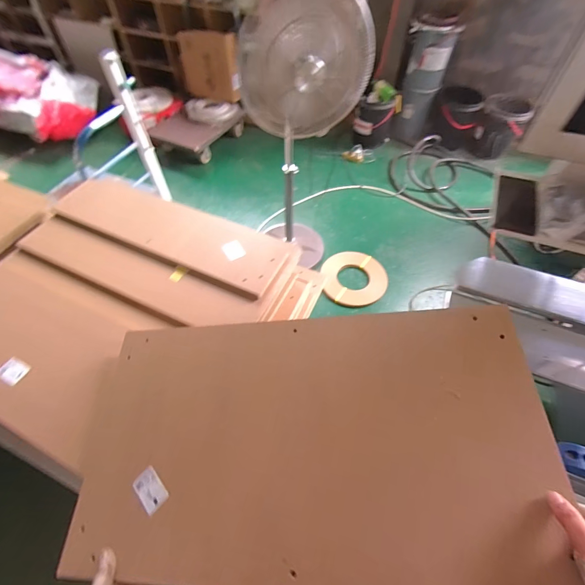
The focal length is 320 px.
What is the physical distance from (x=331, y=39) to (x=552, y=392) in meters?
1.42

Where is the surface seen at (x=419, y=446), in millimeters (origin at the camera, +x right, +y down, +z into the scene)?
(206, 250, 515)

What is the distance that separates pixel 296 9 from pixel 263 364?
1.19 metres

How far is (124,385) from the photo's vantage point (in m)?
0.63

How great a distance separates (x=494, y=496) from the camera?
1.481ft

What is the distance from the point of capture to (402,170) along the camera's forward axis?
2349 mm

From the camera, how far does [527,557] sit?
0.40 m

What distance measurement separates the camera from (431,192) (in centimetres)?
225.2

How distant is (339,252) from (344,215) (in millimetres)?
429

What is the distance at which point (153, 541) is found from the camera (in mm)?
487

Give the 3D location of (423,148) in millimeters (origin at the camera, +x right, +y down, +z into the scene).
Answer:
(992, -1090, 2400)

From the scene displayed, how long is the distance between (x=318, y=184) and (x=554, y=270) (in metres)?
1.54

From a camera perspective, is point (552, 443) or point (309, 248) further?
point (309, 248)

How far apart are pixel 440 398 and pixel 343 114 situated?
46.48 inches

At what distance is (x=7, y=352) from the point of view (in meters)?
0.95

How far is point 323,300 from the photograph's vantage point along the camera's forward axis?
1753 millimetres

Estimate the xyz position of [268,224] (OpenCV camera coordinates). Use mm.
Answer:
(-157, -448, 2088)

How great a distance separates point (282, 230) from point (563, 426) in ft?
5.28

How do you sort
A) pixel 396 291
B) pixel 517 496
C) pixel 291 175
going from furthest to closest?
1. pixel 396 291
2. pixel 291 175
3. pixel 517 496

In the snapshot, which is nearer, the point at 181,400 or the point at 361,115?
the point at 181,400

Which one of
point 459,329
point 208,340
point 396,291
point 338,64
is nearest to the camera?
point 459,329

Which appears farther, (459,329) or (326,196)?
(326,196)

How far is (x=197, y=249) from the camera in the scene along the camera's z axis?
2.915 feet
